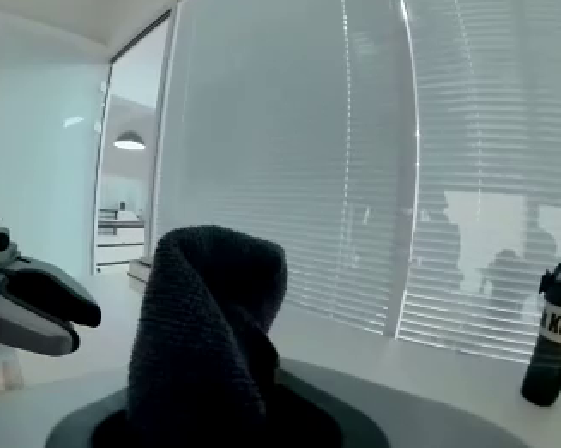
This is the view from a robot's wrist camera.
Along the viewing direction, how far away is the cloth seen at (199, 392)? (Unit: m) 0.058 m
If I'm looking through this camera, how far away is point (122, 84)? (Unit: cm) 170.9 cm
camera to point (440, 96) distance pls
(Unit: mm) 589 mm
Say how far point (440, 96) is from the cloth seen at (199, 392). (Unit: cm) 77.1 cm
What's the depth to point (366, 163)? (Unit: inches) 27.2 in
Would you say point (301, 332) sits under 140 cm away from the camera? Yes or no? Yes
